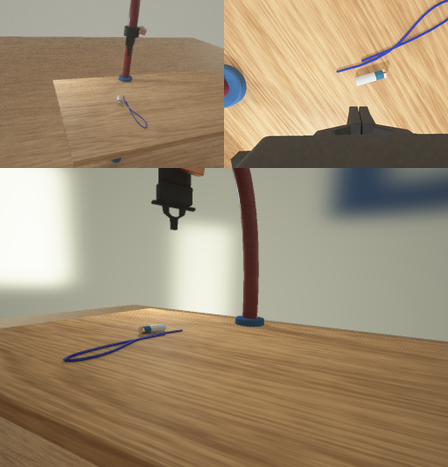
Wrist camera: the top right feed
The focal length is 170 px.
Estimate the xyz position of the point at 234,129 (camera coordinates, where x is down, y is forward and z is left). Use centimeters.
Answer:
(10.1, 39.9, 22.4)

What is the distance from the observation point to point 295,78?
1.200ft

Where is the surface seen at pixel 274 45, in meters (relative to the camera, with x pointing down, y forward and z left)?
(-0.079, 0.353, 0.123)

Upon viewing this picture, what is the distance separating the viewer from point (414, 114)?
36.9cm

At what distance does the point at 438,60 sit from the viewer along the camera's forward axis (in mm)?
340

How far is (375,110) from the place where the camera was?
37.2 centimetres

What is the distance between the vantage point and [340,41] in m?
0.343

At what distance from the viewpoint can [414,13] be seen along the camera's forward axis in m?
0.322

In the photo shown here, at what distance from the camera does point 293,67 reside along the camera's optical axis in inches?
14.21

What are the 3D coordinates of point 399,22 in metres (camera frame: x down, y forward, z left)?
(-0.126, 0.328, -0.131)

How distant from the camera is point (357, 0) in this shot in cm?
32.4

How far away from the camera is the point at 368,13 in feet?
1.076

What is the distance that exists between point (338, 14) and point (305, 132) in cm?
26.8
